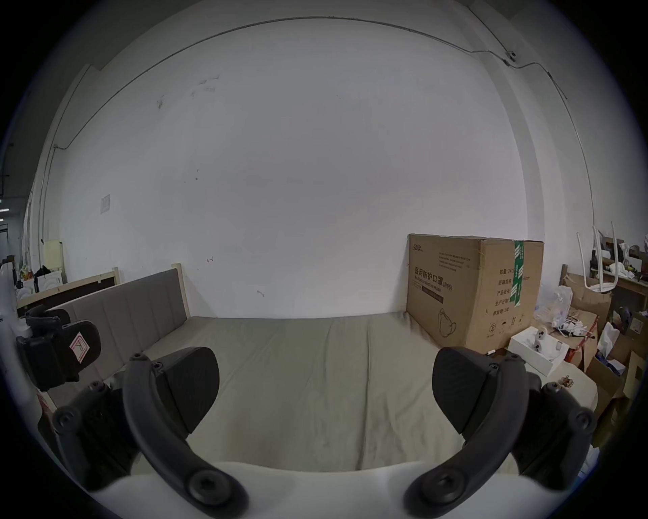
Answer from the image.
[request] Work out how far the point at column 236, row 347 is from the camera's viewpoint.
1) 32 cm 2) 80 cm 3) 125 cm 4) 51 cm
[reply] 2) 80 cm
[request] The point at column 426, row 119: more than 200 cm from the lens or not?
1) No 2) Yes
[reply] 1) No
[request] For this image, determine the depth of the point at column 327, row 244.
1) 171 cm 2) 111 cm 3) 265 cm 4) 409 cm
[reply] 2) 111 cm
[request] Please identify which of the point at column 469, row 209 and the point at column 255, row 418 is nearest the camera.
1) the point at column 255, row 418 2) the point at column 469, row 209
[reply] 1) the point at column 255, row 418
[request] the depth at the point at column 261, row 106?
1) 55 cm 2) 97 cm
[reply] 2) 97 cm
